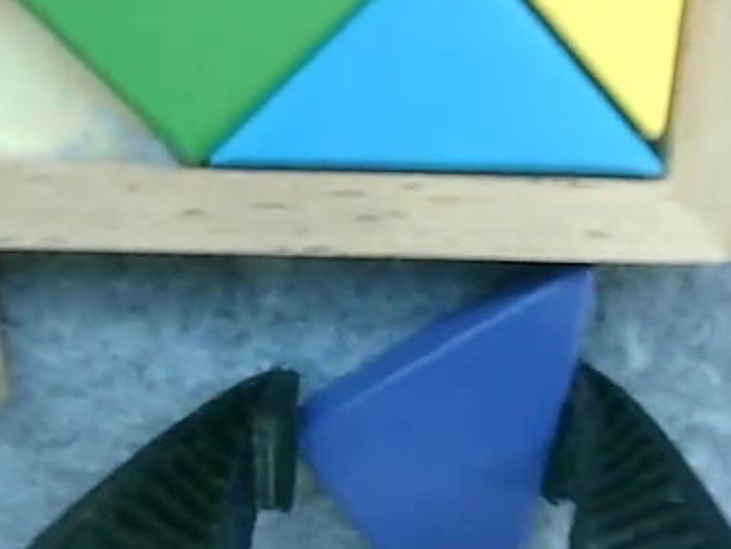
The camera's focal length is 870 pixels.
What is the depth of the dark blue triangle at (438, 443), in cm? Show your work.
Physical size: about 3.0 cm
Opposite edges: (305, 406), (542, 473)
Size in the image = sqrt((542 - 305)^2 + (473 - 406)^2) = 246 px
Depth = focal length * physical size / size in the image = 870 * 3.0 / 246 = 10.6 cm
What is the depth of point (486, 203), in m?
0.090
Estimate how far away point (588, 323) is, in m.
0.109
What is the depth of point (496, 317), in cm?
10.1
